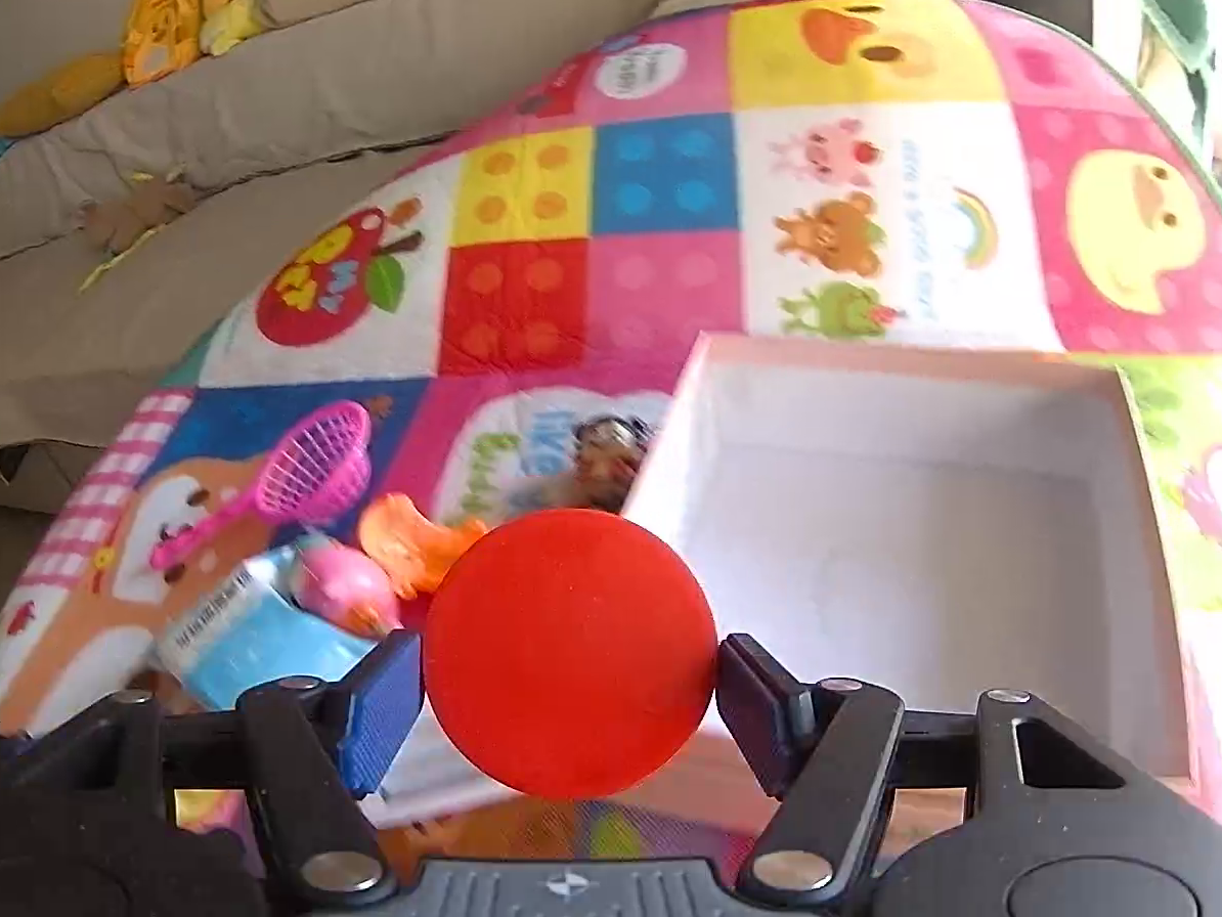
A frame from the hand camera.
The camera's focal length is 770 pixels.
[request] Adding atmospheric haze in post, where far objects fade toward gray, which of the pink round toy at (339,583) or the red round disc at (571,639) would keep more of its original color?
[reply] the red round disc
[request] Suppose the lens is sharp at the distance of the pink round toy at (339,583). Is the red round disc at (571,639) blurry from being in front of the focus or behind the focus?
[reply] in front of the focus
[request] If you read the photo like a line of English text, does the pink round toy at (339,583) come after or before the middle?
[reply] before
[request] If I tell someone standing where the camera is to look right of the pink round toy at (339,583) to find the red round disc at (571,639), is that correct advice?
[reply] yes
